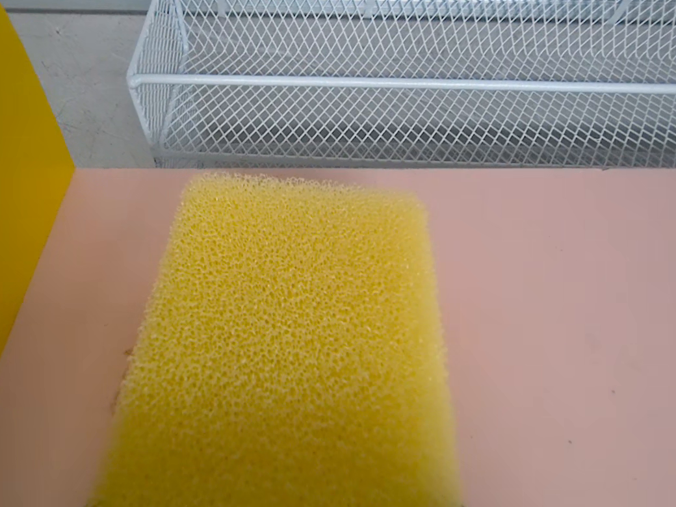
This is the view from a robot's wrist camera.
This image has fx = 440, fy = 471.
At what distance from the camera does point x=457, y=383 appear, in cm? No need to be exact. 13 cm
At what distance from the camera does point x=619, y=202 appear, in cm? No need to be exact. 18 cm
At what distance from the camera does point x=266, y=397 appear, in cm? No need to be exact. 8 cm
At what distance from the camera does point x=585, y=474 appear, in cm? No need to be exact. 12 cm
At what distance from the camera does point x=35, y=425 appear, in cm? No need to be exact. 10 cm
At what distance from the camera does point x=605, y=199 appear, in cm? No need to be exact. 18 cm
